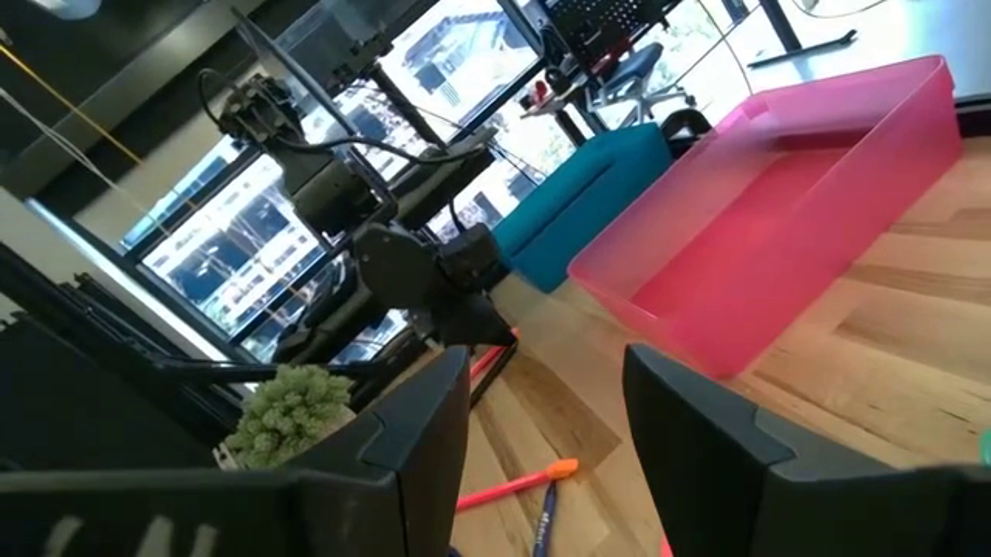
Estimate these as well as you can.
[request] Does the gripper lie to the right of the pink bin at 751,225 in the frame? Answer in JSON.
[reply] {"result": false}
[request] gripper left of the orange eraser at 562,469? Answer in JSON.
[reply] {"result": true}
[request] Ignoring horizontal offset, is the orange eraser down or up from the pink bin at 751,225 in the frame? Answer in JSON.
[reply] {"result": "down"}
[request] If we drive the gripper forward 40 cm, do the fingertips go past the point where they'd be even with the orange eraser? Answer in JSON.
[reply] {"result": true}
